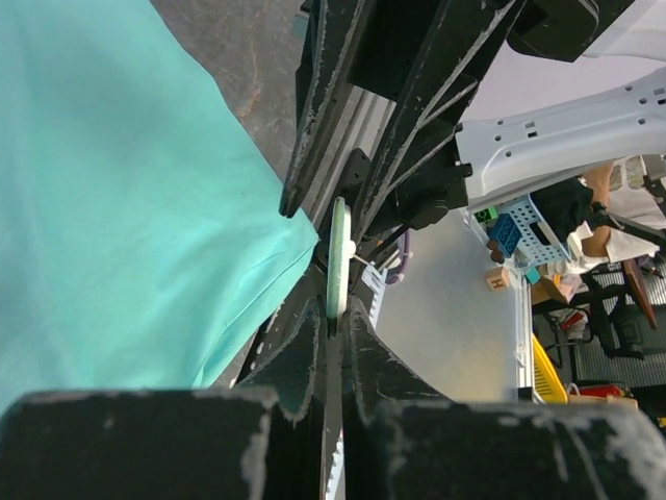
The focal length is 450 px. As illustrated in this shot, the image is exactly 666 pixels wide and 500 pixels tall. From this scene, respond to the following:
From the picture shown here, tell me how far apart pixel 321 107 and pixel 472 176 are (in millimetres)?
313

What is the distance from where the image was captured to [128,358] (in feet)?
0.921

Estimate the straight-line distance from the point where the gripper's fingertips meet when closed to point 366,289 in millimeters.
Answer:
363

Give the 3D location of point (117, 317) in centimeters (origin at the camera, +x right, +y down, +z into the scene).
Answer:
(-13.7, 4.3, 28.7)

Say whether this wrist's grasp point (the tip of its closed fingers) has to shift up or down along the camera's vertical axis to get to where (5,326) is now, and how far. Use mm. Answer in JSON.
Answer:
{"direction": "down", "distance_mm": 21}

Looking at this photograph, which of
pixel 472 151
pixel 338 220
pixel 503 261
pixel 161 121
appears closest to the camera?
pixel 338 220

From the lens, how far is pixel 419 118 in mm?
134

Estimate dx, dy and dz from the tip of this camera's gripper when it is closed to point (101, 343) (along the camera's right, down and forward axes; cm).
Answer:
(-14.1, 3.7, 12.4)

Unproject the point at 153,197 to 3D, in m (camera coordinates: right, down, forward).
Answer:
(-0.132, -0.039, 0.334)

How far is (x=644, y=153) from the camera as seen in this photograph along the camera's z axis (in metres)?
0.391

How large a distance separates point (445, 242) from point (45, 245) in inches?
22.46

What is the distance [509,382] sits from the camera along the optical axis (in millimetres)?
741

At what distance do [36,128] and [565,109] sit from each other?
41.5cm

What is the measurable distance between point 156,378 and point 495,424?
290 millimetres

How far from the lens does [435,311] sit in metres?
0.618

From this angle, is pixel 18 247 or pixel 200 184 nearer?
pixel 18 247

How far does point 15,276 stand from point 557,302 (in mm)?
3649

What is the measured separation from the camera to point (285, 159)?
470 mm

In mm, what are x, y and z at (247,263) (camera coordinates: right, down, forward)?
(-69, 10, 364)

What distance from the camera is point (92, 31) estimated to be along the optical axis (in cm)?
33.8

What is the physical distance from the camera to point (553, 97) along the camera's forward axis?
674 millimetres

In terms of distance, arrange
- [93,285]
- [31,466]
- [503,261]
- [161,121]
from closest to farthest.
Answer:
[31,466] → [93,285] → [161,121] → [503,261]

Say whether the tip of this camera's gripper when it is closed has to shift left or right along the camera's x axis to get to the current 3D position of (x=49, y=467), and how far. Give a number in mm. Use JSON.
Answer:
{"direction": "left", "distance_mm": 20}

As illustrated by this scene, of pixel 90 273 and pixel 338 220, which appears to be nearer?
pixel 338 220

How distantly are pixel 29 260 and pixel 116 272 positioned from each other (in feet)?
0.162

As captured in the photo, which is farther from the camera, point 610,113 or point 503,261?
point 503,261

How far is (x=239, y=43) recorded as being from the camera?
0.472 metres
